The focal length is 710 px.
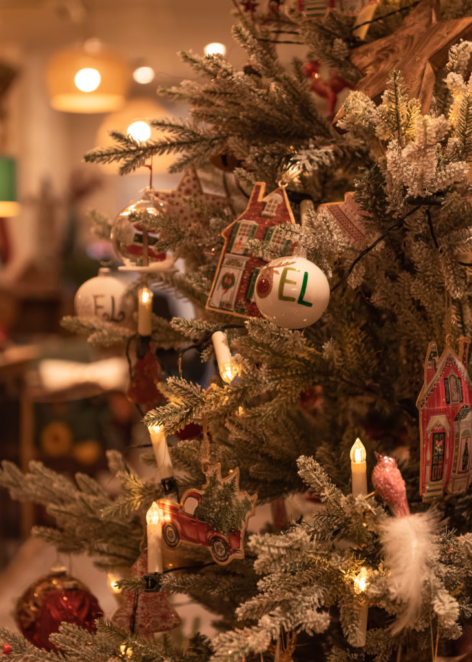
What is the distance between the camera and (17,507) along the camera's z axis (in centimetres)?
302

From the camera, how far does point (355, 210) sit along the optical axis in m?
0.78

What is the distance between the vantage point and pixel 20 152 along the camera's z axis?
4691mm

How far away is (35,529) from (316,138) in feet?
2.32

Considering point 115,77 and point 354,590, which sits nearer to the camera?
point 354,590

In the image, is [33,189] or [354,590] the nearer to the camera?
[354,590]

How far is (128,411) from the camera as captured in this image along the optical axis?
11.9 ft

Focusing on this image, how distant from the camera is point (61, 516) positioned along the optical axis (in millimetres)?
1089

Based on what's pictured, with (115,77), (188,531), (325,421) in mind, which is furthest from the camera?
(115,77)

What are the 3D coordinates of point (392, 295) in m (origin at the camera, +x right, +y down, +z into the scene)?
(0.19, -0.04, 0.84)

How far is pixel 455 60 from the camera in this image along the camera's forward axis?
698mm

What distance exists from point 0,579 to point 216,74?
2294 mm

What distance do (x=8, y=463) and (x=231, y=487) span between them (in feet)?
1.74

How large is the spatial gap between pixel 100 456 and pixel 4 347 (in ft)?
2.17

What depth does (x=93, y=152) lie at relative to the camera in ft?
2.88

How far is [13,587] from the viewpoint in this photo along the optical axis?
2533mm

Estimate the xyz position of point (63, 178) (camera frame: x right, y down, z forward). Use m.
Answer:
(-1.23, -1.09, 5.04)

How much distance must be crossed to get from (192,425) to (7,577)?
1971mm

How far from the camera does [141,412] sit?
107 cm

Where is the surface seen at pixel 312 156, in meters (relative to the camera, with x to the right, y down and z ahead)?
(0.09, -0.21, 0.83)

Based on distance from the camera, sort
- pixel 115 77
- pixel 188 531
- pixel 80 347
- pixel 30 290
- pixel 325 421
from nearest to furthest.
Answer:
1. pixel 188 531
2. pixel 325 421
3. pixel 115 77
4. pixel 80 347
5. pixel 30 290

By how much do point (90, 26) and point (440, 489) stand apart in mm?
4448

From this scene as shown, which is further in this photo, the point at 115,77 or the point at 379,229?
the point at 115,77
